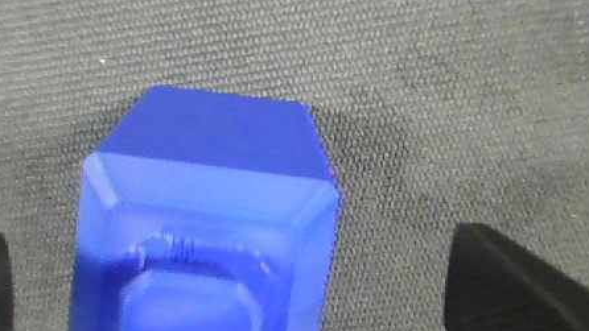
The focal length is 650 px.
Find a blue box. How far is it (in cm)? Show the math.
Position in the image: (207, 211)
Edges: (77, 234), (328, 265)
Apparent span = sqrt((328 - 77)**2 + (265 - 234)**2) = 253 px
Physical span ~ 4.8 cm
Depth = focal length * physical span / apparent span = 650 * 4.8 / 253 = 12.3 cm
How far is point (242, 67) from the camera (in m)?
0.190
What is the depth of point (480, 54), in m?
0.187
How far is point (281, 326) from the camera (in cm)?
12.3
